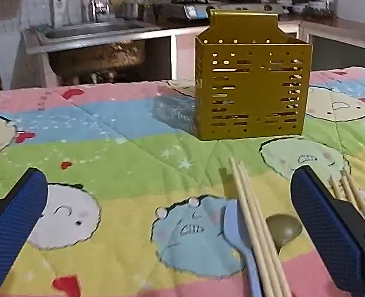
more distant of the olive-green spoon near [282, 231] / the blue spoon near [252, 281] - The olive-green spoon
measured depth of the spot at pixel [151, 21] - 55.0 inches
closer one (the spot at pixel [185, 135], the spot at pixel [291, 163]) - The spot at pixel [291, 163]
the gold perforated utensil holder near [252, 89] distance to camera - 14.6 inches
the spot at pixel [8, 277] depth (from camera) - 7.6 inches
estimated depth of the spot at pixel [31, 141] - 14.6 inches
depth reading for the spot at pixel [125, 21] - 56.1 inches
